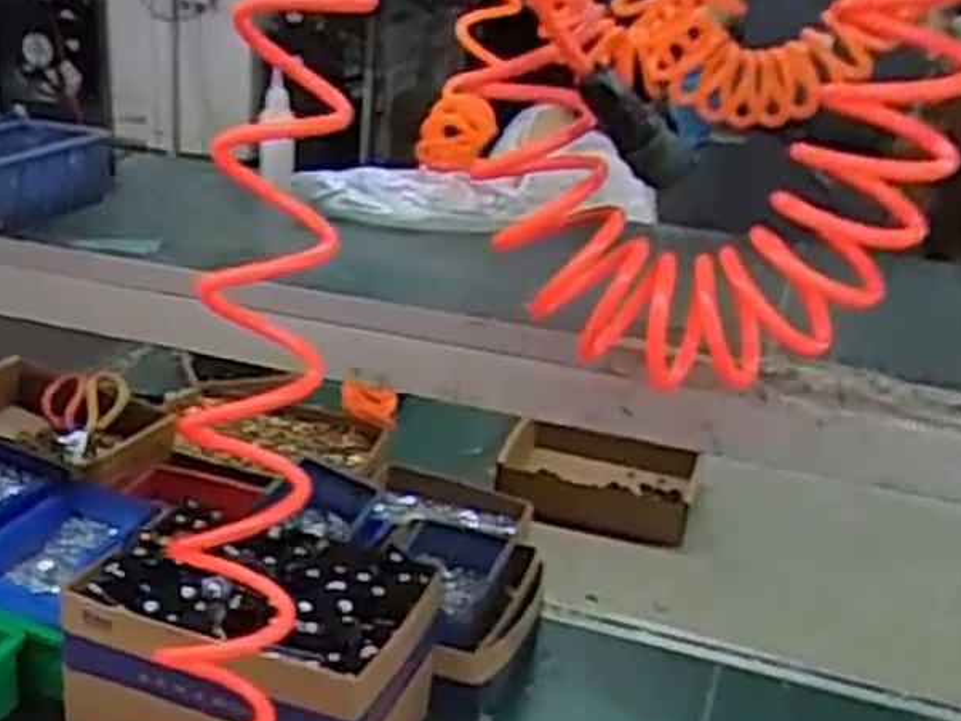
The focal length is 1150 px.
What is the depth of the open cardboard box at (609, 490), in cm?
133.2
